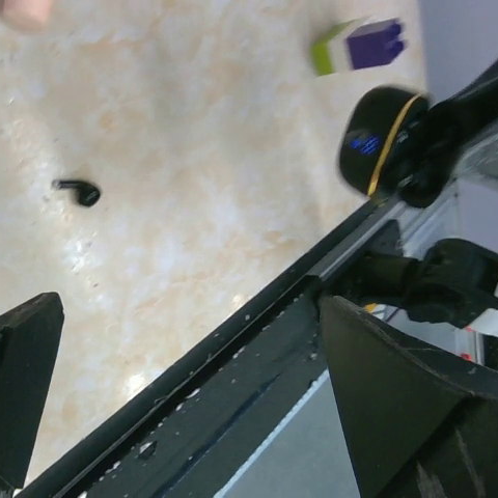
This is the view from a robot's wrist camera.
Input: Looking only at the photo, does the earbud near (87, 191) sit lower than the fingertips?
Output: No.
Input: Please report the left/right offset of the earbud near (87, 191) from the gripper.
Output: About 7.0 cm to the left, I think.
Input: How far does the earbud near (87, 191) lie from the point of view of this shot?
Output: Maybe 31.3 cm.
